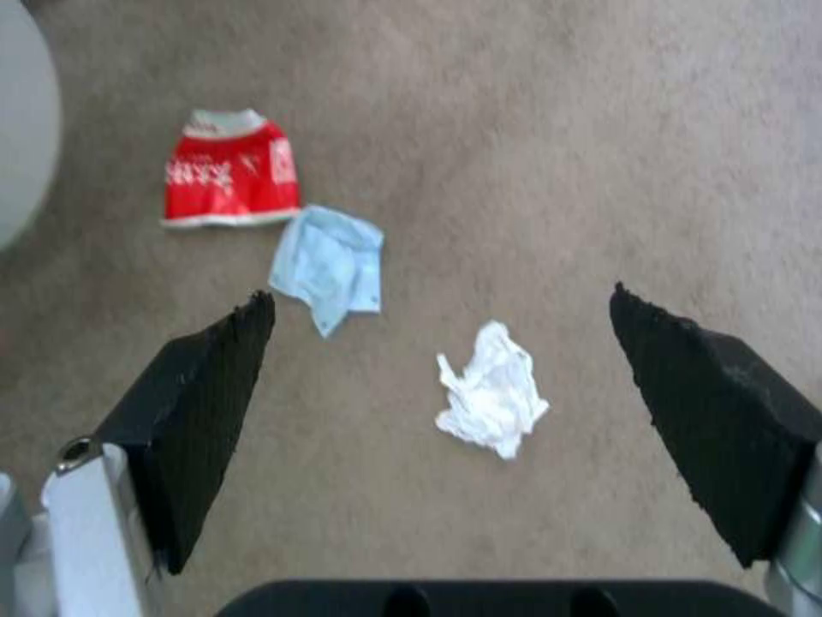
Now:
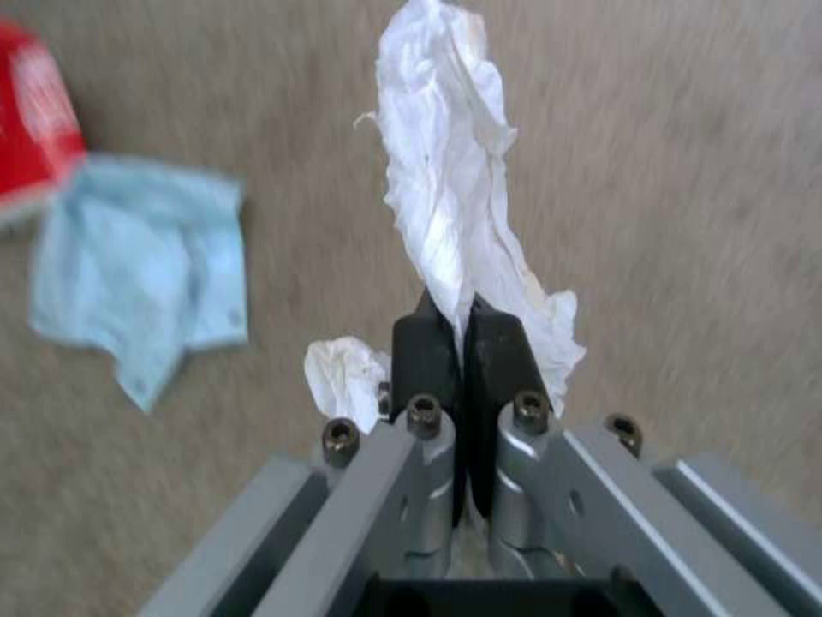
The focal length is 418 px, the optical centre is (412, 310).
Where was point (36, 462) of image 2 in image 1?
[268, 352]
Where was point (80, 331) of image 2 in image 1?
[294, 290]
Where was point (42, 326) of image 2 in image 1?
[275, 284]
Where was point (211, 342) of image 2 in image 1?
[361, 309]
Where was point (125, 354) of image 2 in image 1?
[317, 307]
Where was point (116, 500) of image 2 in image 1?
[310, 379]
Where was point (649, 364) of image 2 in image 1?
[579, 363]
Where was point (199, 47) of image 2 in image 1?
[356, 143]
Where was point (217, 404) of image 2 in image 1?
[362, 341]
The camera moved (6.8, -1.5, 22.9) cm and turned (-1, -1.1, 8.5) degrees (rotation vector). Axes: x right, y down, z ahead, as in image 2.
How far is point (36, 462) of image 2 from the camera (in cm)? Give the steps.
Same point in image 1: (268, 352)
Lens distortion: small, but non-square pixels can throw off triangulation
Estimated depth ≈ 23.1 cm
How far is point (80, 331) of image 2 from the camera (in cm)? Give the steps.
Same point in image 1: (294, 290)
Lens distortion: small
Corrected for the turn = (294, 290) rotated by (1, 1.1, -8.5) degrees = (300, 300)
Parallax in x = 300 − 80 = 220 px
Pixels from centre = 300 − 412 = -112 px
Depth = (focal length × move right − pixels from centre × move ahead) / parallax = (418 × 6.8 − (-112) × 22.9) / 220 = (2842.4 − (-2564.8)) / 220 = 5407.2 / 220 = 24.6 cm
